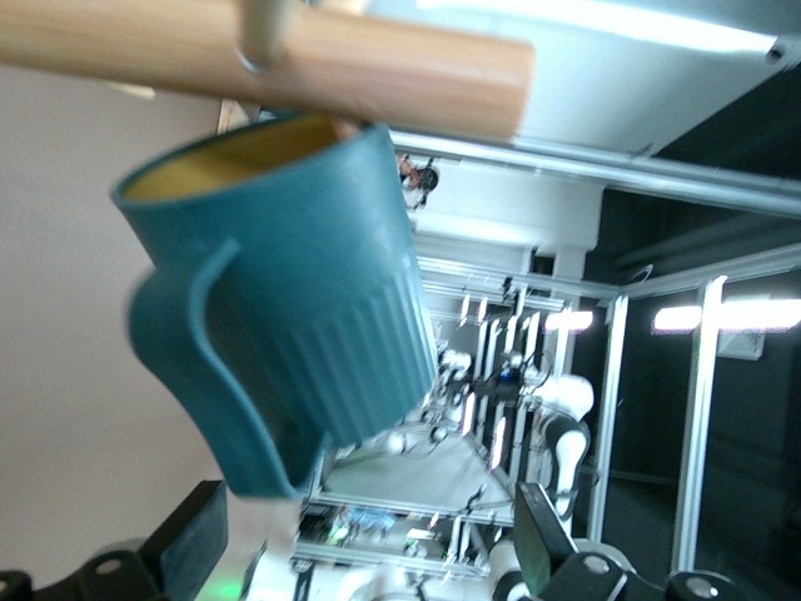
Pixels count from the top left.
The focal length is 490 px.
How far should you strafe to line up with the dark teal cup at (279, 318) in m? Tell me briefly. Approximately 0.021 m left.
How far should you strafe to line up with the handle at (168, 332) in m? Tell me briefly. Approximately 0.042 m left.
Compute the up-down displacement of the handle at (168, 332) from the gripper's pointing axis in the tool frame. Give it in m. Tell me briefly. 0.061 m up.
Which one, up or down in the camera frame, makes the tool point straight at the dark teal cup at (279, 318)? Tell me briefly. Needs to go up.
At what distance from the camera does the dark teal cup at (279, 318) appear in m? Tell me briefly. 0.122 m from the camera.
